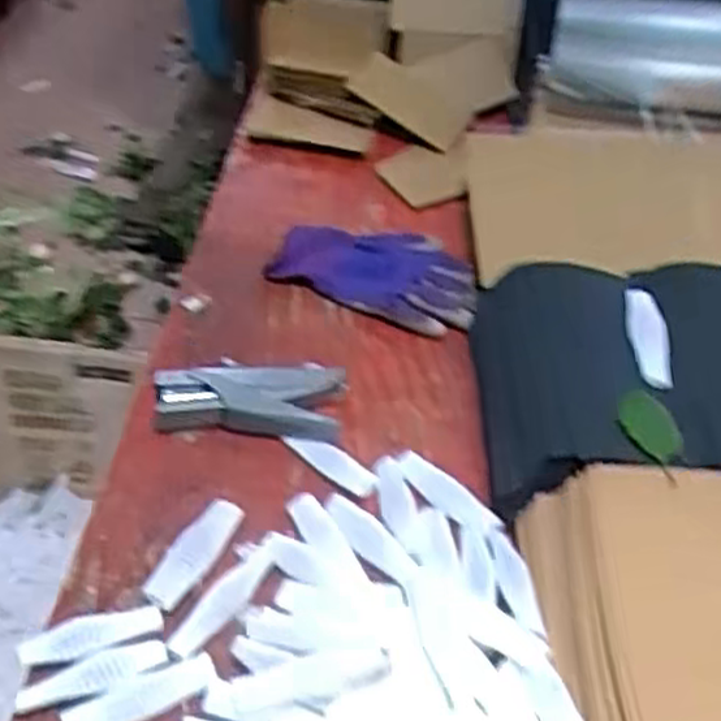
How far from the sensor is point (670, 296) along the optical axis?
2.356 feet

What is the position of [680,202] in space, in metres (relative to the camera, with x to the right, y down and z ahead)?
(0.358, -0.177, 1.026)

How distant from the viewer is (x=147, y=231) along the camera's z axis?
2.192 metres

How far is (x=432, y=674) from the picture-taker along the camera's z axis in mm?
544

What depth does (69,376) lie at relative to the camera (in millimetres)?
1469

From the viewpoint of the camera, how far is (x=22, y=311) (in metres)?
2.014

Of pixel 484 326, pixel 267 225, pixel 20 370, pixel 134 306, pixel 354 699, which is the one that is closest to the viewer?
pixel 354 699

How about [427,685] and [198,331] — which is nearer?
[427,685]

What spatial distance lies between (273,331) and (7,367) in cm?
84.2

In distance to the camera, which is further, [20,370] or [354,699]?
[20,370]

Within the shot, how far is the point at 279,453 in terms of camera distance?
709 millimetres

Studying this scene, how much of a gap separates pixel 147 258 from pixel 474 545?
165.0 centimetres

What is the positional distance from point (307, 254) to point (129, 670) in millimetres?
426

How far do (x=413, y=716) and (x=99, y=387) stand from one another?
107.1cm

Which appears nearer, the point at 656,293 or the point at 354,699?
the point at 354,699

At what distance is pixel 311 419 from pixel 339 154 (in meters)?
0.413

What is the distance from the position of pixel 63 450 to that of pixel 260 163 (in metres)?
0.808

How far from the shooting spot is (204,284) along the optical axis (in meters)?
0.841

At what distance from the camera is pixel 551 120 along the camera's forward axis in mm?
959

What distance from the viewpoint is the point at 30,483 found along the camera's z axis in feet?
5.366

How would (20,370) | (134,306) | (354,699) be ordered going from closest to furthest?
(354,699) → (20,370) → (134,306)

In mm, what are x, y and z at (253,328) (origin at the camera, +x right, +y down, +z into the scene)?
(-95, -28, 806)

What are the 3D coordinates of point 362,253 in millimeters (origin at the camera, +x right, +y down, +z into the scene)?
(2, -101, 857)
